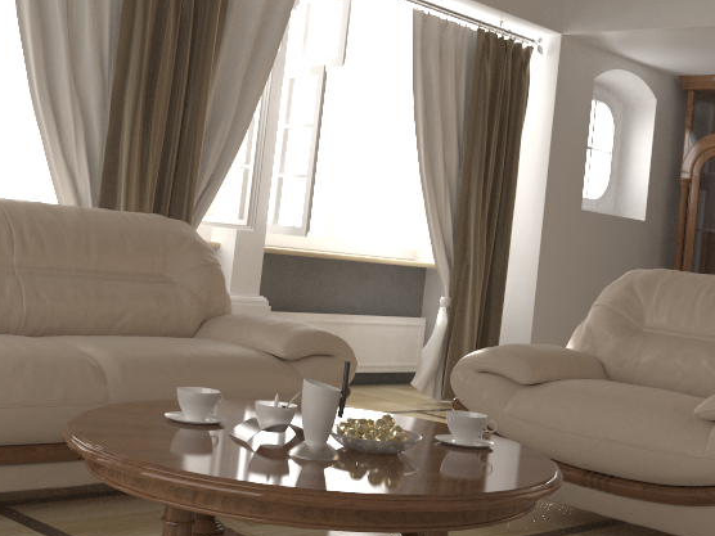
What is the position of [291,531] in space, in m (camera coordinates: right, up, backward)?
(-0.19, -0.78, -3.44)

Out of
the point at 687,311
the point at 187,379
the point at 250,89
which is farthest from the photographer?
the point at 250,89

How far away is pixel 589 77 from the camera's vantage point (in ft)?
23.6

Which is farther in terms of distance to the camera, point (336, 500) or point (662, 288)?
point (662, 288)

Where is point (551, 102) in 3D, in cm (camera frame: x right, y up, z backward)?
(120, 103, -696)

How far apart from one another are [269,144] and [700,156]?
3.35 metres

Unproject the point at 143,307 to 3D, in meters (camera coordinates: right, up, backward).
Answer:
(-0.75, -0.14, -4.08)

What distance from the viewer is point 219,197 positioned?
6.06m

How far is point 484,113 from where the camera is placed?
655 centimetres

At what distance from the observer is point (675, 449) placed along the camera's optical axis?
3.47 metres

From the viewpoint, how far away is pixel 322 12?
6862mm

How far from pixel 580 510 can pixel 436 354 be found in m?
2.51

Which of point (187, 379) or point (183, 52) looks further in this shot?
point (183, 52)

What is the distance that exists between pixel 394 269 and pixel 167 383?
3.91 meters

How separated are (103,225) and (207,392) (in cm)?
145

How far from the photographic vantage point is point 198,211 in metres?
5.31

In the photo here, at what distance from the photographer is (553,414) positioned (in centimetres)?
380

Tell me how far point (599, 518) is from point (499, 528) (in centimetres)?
49

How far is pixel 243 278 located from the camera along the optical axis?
19.7ft

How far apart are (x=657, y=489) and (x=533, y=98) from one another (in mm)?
3928

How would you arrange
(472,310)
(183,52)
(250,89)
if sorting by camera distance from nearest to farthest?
1. (183,52)
2. (250,89)
3. (472,310)

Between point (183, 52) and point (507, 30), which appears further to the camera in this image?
point (507, 30)

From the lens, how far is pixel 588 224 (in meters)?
7.32
